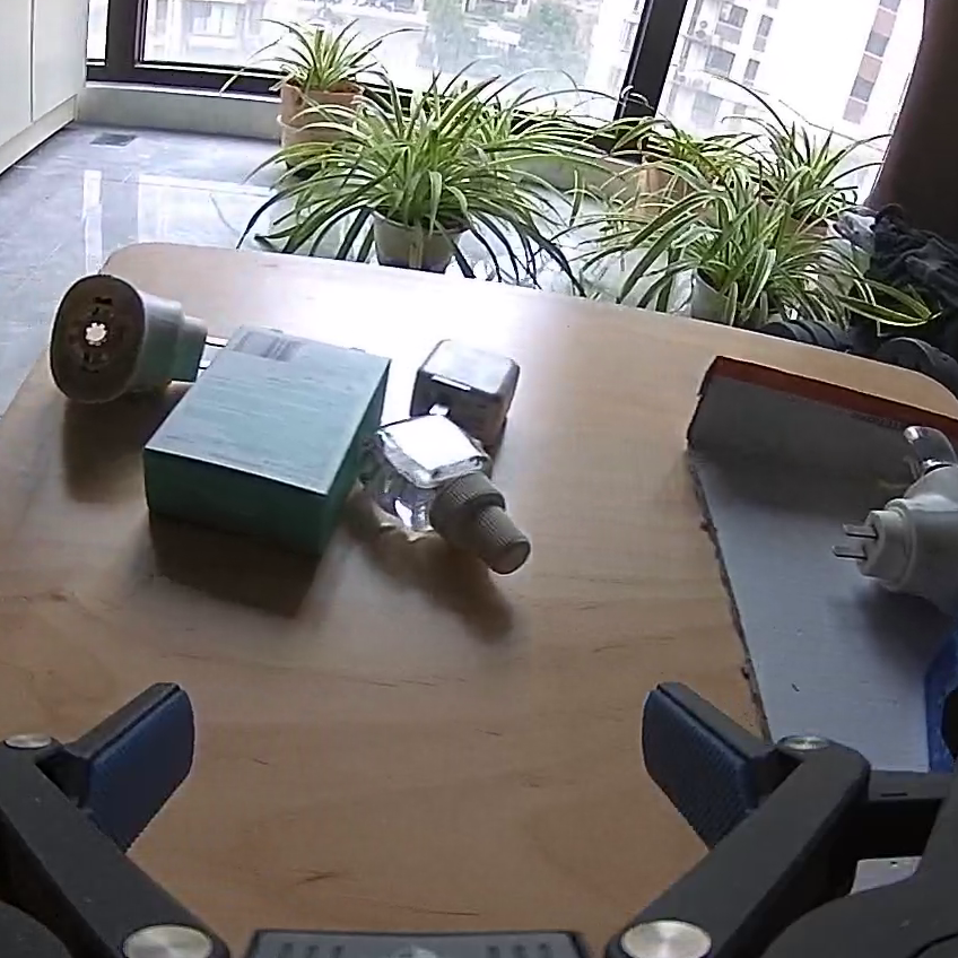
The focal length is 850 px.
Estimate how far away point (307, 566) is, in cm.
29.1
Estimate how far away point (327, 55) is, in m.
1.43
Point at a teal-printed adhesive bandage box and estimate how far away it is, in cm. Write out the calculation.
Location: (258, 453)
Opposite edges: (172, 410), (360, 458)
Size in the image = √((360 - 172)² + (458 - 410)²) = 194 px
Actual size ≈ 7.1 cm
Depth = focal length · actual size / size in the image = 850 · 7.1 / 194 = 31.1 cm
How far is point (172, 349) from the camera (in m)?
0.33
